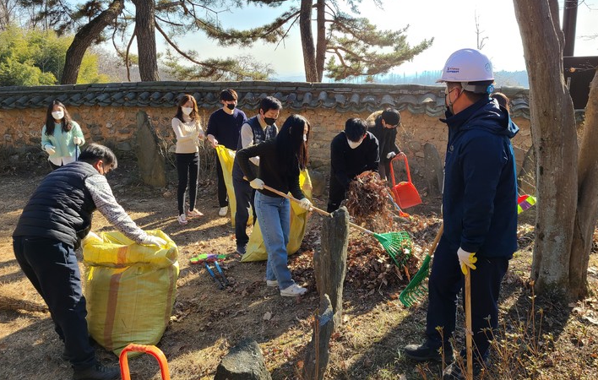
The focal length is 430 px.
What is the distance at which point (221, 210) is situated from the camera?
270 inches

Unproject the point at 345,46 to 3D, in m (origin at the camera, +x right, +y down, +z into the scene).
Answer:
(1.54, -4.73, 14.20)

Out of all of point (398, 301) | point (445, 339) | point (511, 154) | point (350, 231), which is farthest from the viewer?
point (350, 231)

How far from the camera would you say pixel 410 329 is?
3.41 m

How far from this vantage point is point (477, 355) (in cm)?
270

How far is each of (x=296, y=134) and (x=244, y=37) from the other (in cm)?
1058

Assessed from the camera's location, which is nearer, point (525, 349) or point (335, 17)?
point (525, 349)

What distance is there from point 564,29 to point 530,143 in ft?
7.82

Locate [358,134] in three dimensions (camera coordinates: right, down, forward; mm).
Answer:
(613, -569, 4443)

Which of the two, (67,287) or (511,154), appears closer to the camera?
(511,154)

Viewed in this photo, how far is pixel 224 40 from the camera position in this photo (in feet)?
44.2

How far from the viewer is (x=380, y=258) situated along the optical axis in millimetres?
4097

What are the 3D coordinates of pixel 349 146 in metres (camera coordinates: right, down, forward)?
(0.55, -0.48, 4.74)

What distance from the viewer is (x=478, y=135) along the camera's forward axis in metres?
2.29

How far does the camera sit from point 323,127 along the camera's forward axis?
27.5 ft

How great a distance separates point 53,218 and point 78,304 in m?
0.64

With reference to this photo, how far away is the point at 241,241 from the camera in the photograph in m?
5.22

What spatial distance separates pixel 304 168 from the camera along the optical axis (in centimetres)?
445

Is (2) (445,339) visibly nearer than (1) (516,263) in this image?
Yes

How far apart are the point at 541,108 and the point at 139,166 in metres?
7.09

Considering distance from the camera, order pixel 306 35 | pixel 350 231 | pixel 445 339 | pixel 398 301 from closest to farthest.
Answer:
pixel 445 339, pixel 398 301, pixel 350 231, pixel 306 35

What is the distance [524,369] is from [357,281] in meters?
1.64

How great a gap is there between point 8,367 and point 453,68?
3.86 metres
